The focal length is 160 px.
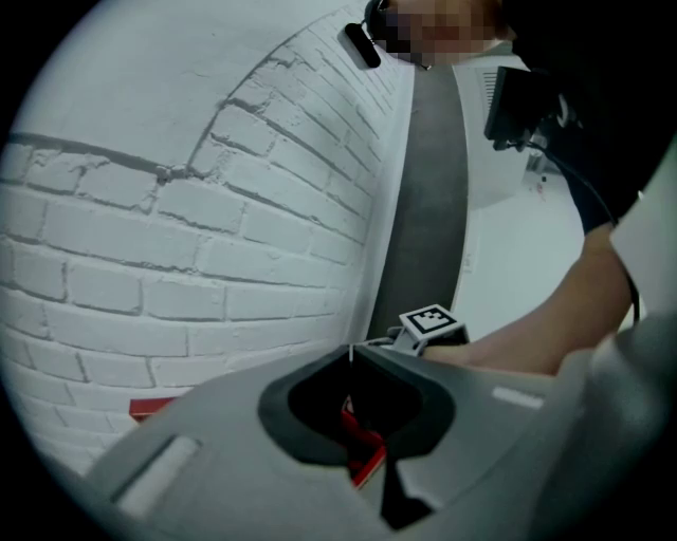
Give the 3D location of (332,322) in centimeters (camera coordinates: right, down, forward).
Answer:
(-2.0, 13.6, 38.5)

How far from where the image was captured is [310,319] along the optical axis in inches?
13.06

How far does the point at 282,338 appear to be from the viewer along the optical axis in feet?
0.945

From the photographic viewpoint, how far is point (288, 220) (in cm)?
25.5

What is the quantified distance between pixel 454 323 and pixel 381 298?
27.5 cm

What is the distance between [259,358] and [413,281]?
1.272 feet

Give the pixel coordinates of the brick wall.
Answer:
[160,211]

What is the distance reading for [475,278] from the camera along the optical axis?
7.023ft

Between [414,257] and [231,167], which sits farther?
[414,257]

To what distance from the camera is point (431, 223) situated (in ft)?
1.237

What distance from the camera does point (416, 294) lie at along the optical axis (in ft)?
1.251

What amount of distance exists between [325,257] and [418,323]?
0.707 feet

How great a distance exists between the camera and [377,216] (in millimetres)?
426

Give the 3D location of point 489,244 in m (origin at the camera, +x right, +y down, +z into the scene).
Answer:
(2.417, -0.390, 2.033)

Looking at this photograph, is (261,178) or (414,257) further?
(414,257)

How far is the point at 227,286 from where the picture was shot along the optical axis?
0.668ft

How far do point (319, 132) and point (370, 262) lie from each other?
0.331 metres

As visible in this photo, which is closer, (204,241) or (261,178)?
(204,241)
